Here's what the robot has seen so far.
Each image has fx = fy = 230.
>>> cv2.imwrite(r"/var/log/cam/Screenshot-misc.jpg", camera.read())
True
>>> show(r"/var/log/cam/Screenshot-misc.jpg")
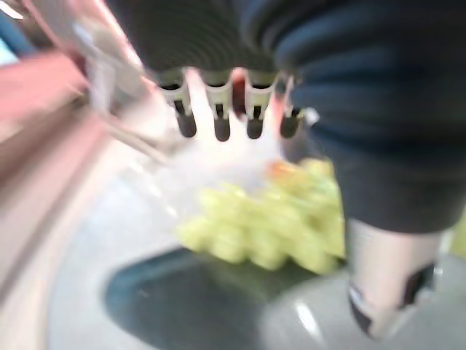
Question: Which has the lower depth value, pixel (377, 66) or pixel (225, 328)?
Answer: pixel (377, 66)

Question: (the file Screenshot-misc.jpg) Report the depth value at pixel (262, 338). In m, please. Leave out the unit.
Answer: 0.135

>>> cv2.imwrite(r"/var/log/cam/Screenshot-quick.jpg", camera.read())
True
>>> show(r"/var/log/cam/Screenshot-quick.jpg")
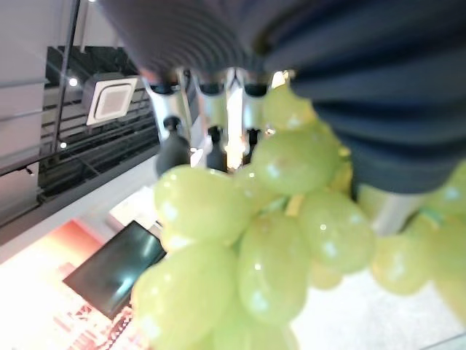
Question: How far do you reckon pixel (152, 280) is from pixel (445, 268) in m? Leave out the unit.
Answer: 0.113

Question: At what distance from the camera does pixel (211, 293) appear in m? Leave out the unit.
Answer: 0.078

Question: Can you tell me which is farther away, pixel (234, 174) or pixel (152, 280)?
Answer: pixel (234, 174)

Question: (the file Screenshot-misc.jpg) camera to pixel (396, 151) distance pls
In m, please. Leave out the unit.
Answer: 0.047

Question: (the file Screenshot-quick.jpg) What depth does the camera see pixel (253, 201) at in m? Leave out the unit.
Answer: 0.090

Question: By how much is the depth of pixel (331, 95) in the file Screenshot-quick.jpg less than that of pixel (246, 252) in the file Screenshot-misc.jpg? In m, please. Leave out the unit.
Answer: 0.118

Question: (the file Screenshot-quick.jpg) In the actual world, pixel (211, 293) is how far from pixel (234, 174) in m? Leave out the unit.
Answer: 0.048

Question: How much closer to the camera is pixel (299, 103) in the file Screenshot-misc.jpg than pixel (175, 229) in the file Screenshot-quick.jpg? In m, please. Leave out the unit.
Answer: 0.024

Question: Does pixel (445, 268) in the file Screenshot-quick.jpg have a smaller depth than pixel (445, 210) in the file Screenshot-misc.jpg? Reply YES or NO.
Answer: NO

